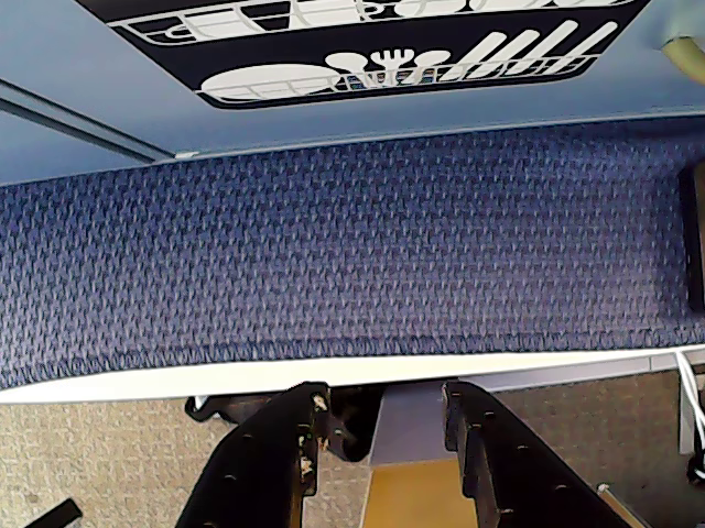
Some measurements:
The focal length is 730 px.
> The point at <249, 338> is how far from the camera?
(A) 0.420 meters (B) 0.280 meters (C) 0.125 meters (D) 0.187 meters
D
